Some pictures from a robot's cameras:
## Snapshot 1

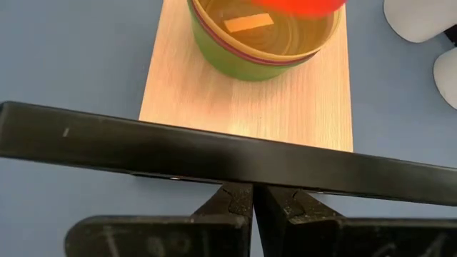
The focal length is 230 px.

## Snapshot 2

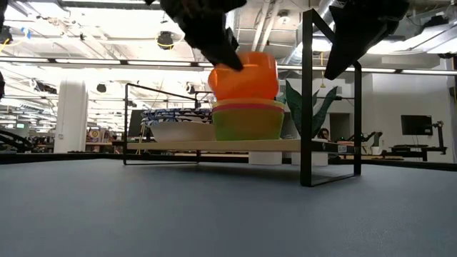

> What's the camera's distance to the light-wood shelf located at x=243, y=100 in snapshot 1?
8.7 inches or so.
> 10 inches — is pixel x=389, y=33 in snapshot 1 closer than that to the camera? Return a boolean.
false
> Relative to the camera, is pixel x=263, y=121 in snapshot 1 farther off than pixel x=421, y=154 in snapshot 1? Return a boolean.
false
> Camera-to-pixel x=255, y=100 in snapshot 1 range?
Looks like 8.8 inches.
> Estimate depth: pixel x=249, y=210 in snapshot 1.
2.5 inches, roughly.
